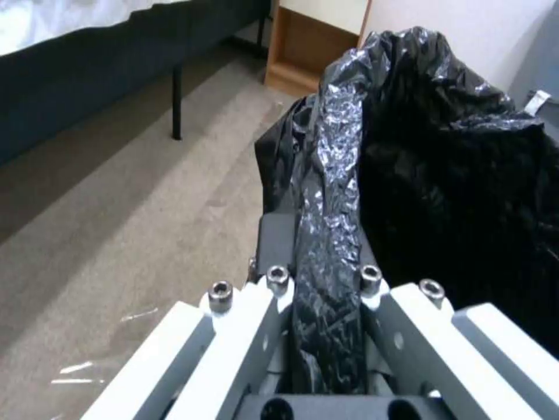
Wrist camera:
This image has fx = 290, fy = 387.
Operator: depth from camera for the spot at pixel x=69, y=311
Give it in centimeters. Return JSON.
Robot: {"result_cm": 47}
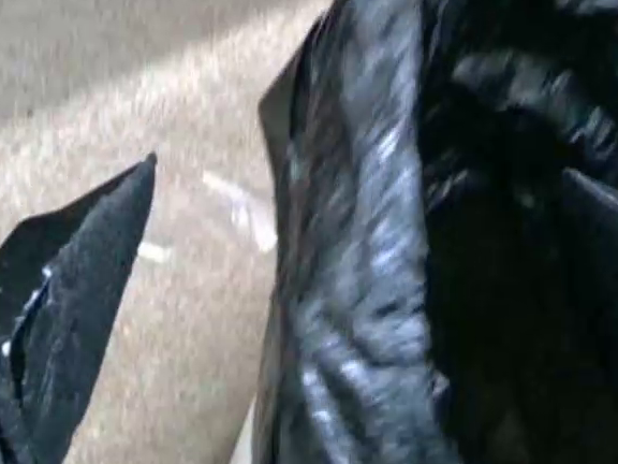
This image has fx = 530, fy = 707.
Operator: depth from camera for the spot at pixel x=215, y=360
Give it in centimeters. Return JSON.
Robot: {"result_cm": 37}
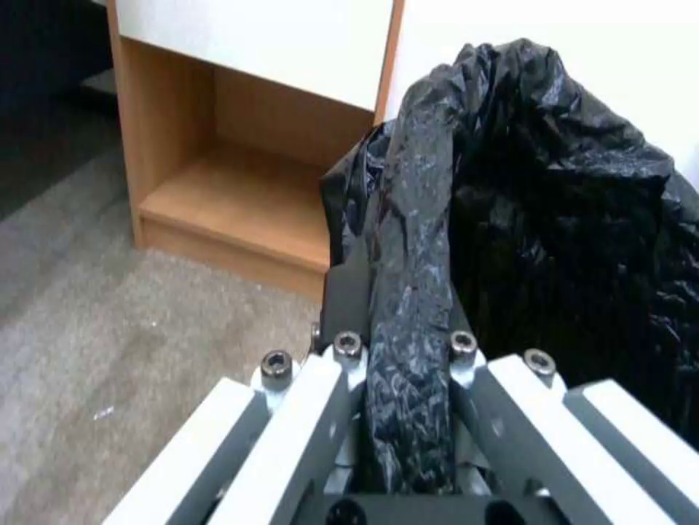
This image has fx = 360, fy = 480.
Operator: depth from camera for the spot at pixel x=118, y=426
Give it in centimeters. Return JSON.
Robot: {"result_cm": 42}
